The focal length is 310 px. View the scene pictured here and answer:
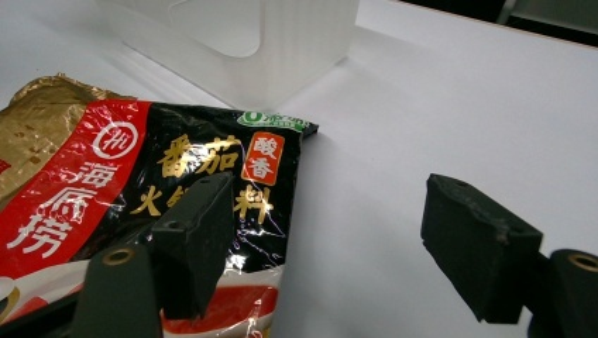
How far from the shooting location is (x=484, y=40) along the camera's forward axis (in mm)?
307

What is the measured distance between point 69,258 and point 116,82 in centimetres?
18.4

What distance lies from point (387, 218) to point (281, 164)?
68mm

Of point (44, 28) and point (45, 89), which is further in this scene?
point (44, 28)

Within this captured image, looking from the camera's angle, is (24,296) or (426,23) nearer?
(24,296)

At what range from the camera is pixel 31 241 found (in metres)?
0.138

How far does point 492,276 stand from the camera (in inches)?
2.68

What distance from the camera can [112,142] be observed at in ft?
0.596

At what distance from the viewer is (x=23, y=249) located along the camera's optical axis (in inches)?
5.32

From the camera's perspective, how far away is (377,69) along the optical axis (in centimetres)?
27.4

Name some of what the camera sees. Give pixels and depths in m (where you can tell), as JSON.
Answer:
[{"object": "clear bin", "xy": [247, 35]}, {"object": "red packet", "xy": [127, 183], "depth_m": 0.165}, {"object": "gold packet", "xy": [43, 120], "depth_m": 0.196}]

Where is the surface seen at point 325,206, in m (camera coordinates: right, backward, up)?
(0.016, -0.180, -0.022)

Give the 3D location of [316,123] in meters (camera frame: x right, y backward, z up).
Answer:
(0.013, -0.228, 0.034)

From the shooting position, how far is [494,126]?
0.223m

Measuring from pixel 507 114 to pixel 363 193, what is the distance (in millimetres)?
139

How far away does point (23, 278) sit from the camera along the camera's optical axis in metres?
0.130

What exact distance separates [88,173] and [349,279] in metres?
0.151

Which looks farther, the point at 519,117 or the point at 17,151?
the point at 519,117
